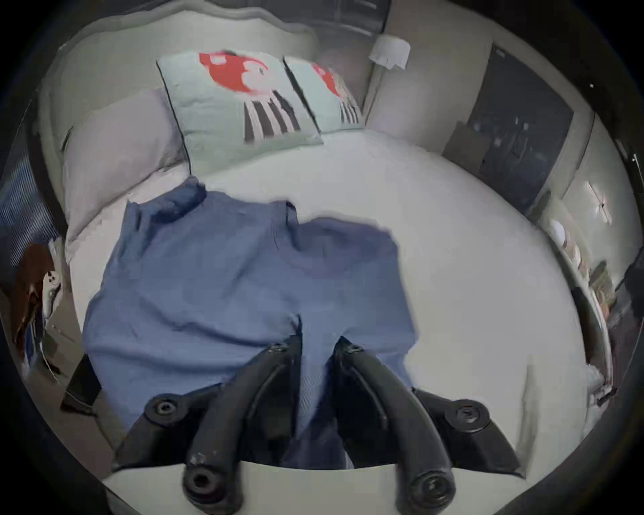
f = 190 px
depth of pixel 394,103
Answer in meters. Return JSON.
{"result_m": 1.83}
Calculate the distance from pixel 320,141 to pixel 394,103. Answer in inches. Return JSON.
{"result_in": 89}
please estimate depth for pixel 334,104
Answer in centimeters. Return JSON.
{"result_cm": 64}
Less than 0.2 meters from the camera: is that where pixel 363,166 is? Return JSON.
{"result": false}
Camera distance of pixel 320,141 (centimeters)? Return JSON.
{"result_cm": 54}
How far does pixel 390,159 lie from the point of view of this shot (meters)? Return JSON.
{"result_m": 0.59}
